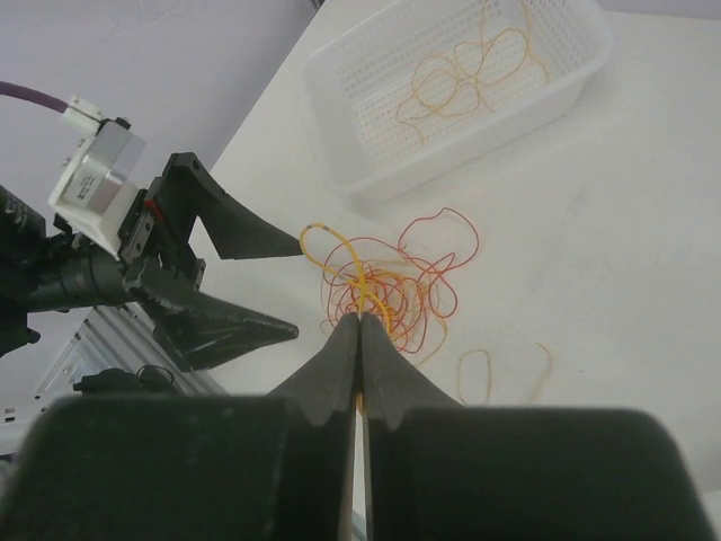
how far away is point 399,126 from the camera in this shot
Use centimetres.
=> 64.3 cm.
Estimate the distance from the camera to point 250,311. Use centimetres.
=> 29.0 cm.
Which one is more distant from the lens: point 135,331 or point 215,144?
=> Point 215,144.
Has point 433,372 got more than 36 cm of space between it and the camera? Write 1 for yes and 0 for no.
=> 1
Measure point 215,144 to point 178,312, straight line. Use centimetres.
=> 68.1 cm.
